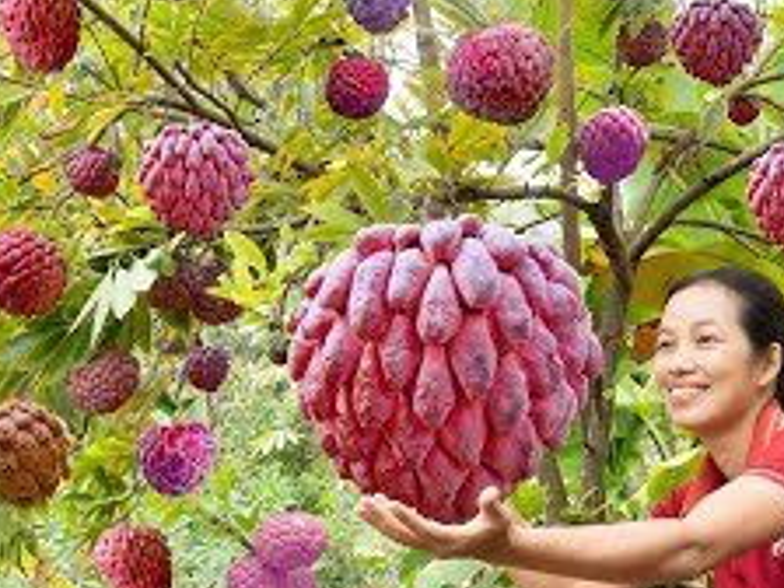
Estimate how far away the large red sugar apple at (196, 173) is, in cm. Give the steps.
Opposite edges: (136, 177), (255, 177)
True span: about 10.2 cm
Span in pixels = 255 - 136 = 119 px
Focal length: about 1710 px
Distance = focal length * true span / span in pixels = 1710 * 10.2 / 119 = 146.6 cm
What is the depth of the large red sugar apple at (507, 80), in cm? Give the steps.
Opposite edges: (445, 73), (554, 73)
True span: about 9.1 cm
Span in pixels = 554 - 445 = 109 px
Distance = focal length * true span / span in pixels = 1710 * 9.1 / 109 = 142.8 cm
